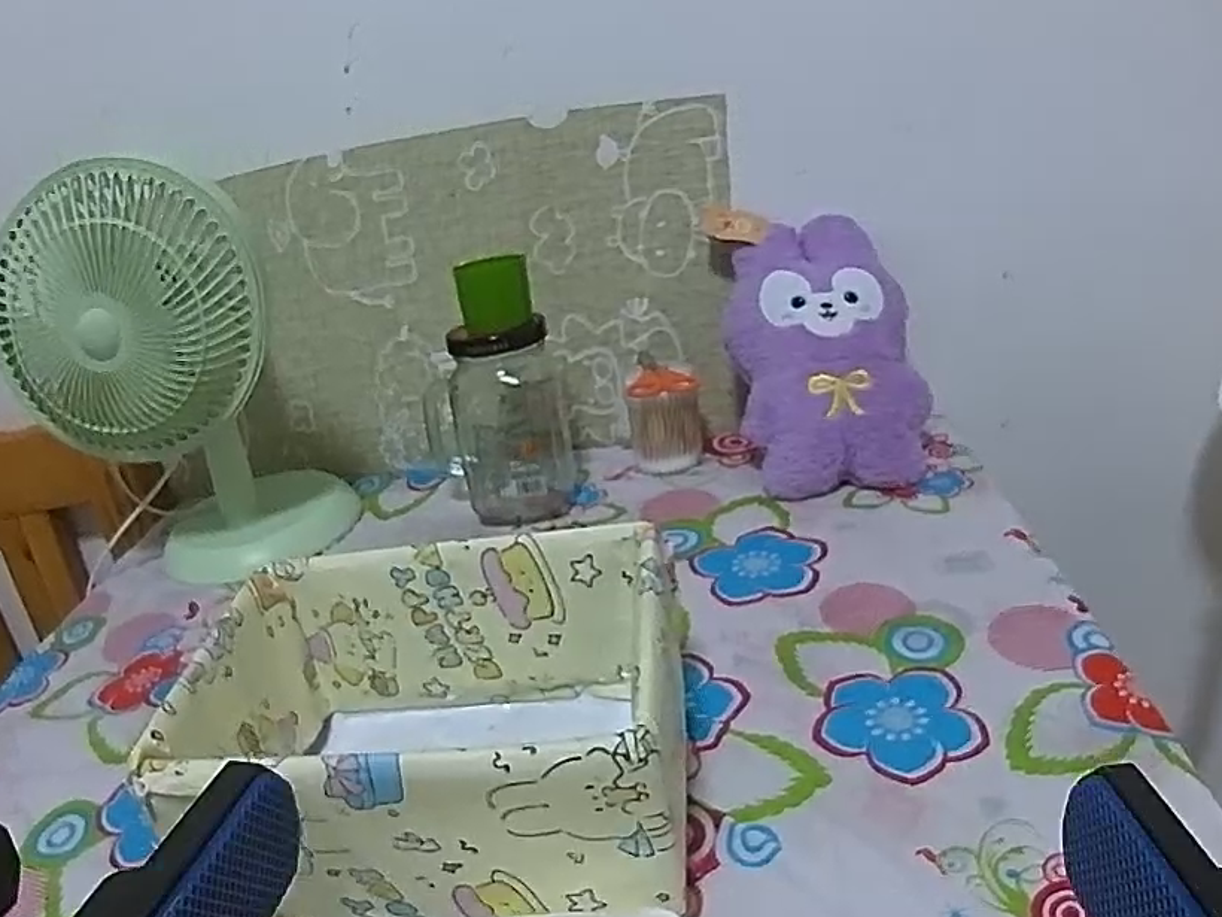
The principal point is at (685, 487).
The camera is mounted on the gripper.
Tell me the coordinates of the purple plush in the camera's frame of reference, where the axes are x right, y up, z backward, in cm.
(9.8, 14.3, -65.0)
